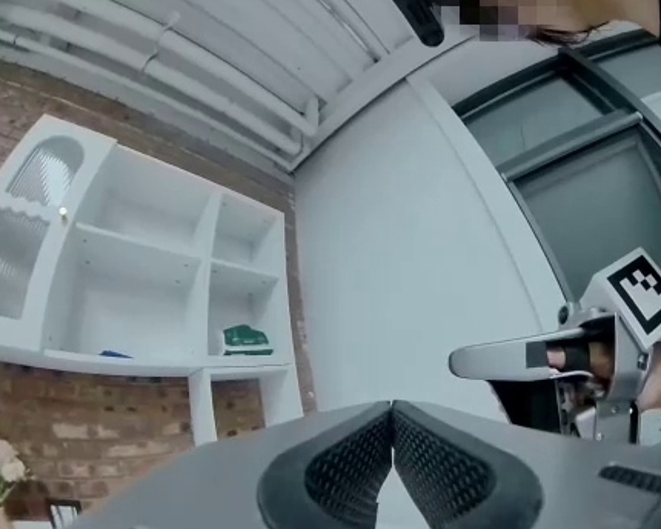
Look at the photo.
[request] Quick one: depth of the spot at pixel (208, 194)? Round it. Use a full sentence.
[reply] The camera sees the spot at pixel (208, 194) at a depth of 88 centimetres.
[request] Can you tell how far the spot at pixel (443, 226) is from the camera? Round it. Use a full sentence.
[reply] Measured from the camera, the spot at pixel (443, 226) is 82 centimetres away.
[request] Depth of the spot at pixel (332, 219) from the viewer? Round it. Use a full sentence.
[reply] Measured from the camera, the spot at pixel (332, 219) is 133 centimetres away.
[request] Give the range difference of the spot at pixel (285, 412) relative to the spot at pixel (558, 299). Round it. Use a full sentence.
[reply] The difference in camera distance, the spot at pixel (285, 412) minus the spot at pixel (558, 299), is 28 centimetres.
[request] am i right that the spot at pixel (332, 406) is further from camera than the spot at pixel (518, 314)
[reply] Yep
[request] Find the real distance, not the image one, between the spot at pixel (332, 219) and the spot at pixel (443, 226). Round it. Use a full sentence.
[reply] Going straight from the spot at pixel (332, 219) to the spot at pixel (443, 226) covers 67 centimetres.
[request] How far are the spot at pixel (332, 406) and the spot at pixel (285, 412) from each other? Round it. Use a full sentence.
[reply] In the real scene, the spot at pixel (332, 406) and the spot at pixel (285, 412) are separated by 35 centimetres, point to point.
